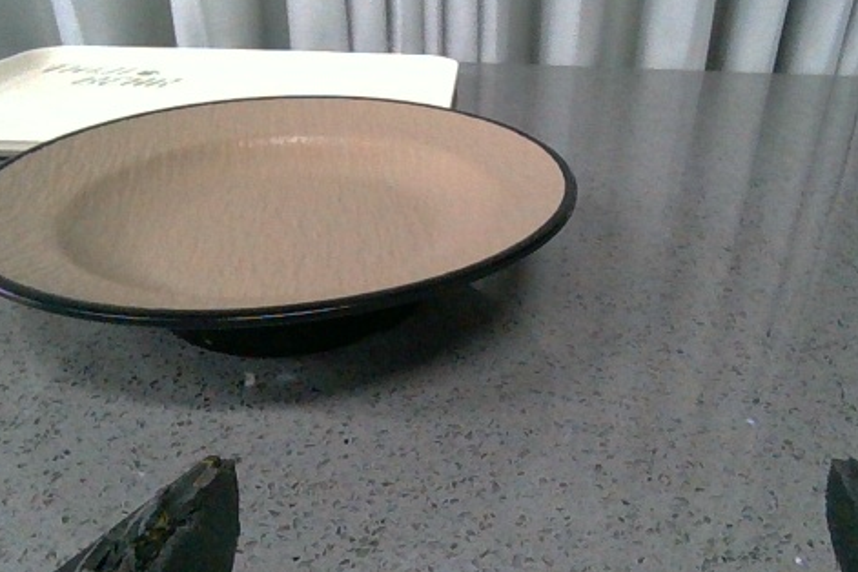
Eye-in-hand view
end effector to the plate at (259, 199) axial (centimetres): 22.9
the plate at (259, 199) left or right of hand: left
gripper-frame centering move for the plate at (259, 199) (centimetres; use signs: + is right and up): (-9.7, -4.6)
